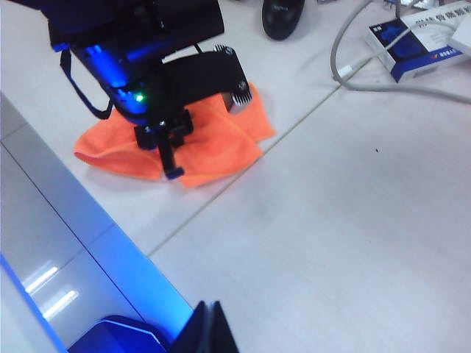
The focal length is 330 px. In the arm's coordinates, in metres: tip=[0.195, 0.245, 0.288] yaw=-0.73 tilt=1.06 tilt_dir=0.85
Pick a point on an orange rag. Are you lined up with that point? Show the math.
Orange rag: at (221, 147)
Spot straight below the gripper: (233, 346)
Offset right in the image ≈ -0.021 m
Offset up in the image ≈ 0.214 m
Image right, in the arm's axes = (cos(yaw), sin(yaw)) = (cos(-0.73), sin(-0.73)) = (0.745, -0.667)
Image up, in the arm's axes = (-sin(yaw), cos(yaw)) = (0.667, 0.745)
Move = offset right · image right + offset up · image up = -0.021 · (0.745, -0.667) + 0.214 · (0.667, 0.745) = (0.127, 0.173) m
Goal = tip + move = (0.195, 0.245) + (0.127, 0.173) = (0.322, 0.418) m
Length of the move = √(0.127² + 0.173²) = 0.215 m
Lined up (within 0.02 m)? 0.215 ≥ 0.02, so no
